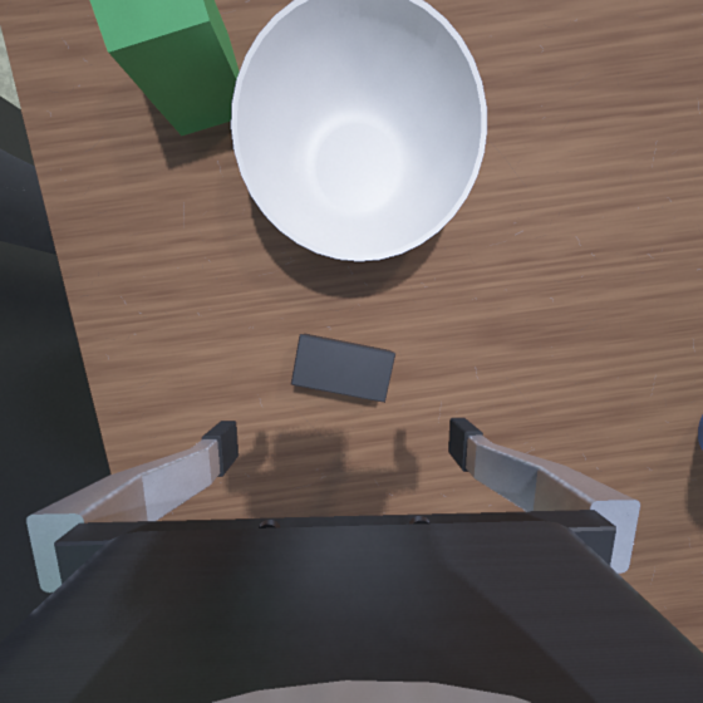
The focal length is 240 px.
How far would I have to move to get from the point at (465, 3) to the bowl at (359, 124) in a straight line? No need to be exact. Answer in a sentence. My estimate is 109 millimeters.
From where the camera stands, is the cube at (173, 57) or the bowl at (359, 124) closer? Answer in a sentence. I'd say the cube.
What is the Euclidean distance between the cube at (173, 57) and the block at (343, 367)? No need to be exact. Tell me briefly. Best guess: 195 millimeters.
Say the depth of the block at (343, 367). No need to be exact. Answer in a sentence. The depth is 166 millimeters.
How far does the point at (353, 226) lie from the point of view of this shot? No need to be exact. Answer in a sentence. The camera is 177 millimeters from the point at (353, 226).
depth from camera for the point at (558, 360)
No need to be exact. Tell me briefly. Approximately 194 millimeters.
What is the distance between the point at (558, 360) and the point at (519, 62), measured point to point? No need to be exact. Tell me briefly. 219 millimeters or so.
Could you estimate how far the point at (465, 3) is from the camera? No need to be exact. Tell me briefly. Estimated at 167 millimeters.
